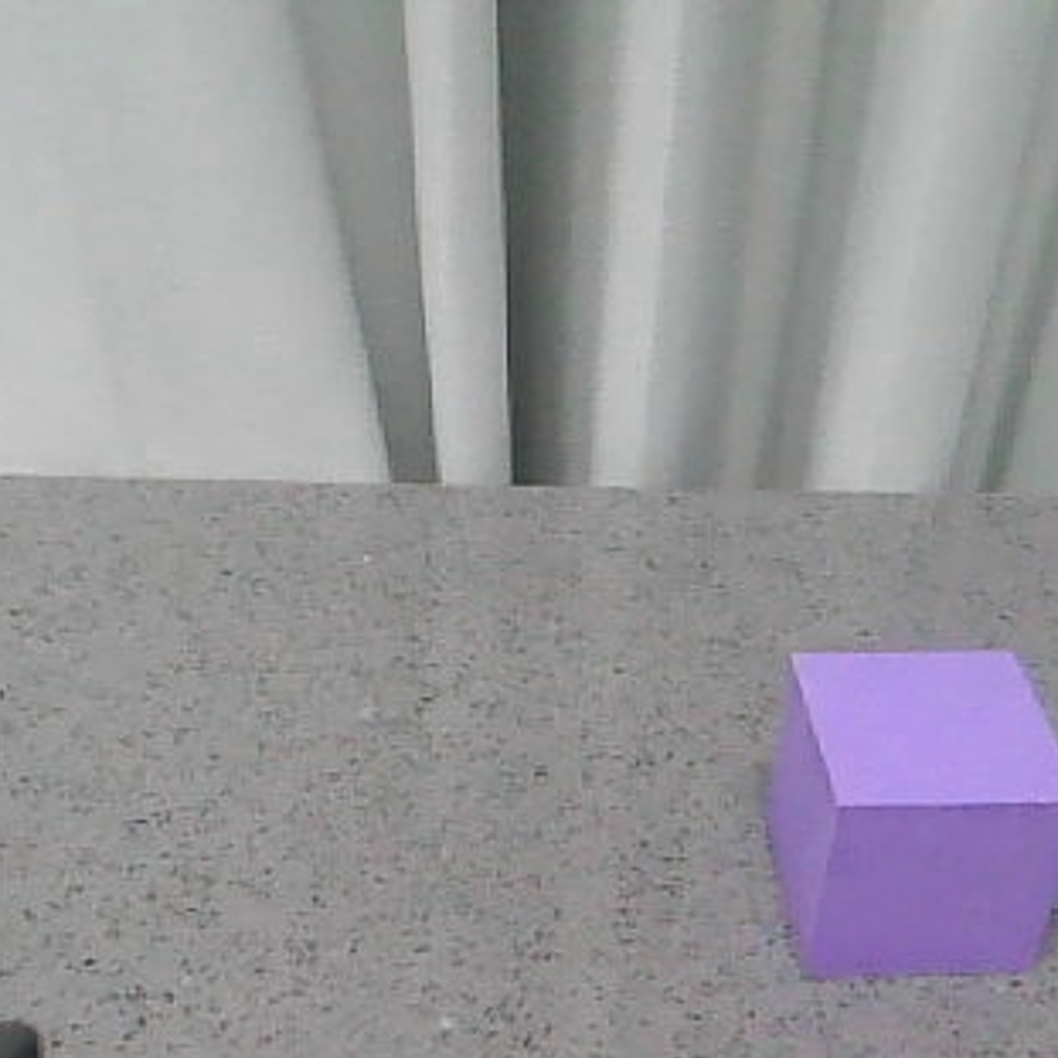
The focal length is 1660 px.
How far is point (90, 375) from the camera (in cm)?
58.4
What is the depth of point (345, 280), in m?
0.58
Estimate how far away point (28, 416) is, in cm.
59.4
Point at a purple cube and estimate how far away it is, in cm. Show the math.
Location: (927, 790)
Edges: (925, 655), (931, 972)
Size in the image = √((931 - 925)² + (972 - 655)²) = 317 px
Actual size ≈ 8.2 cm
Distance = focal length · actual size / size in the image = 1660 · 8.2 / 317 = 42.9 cm
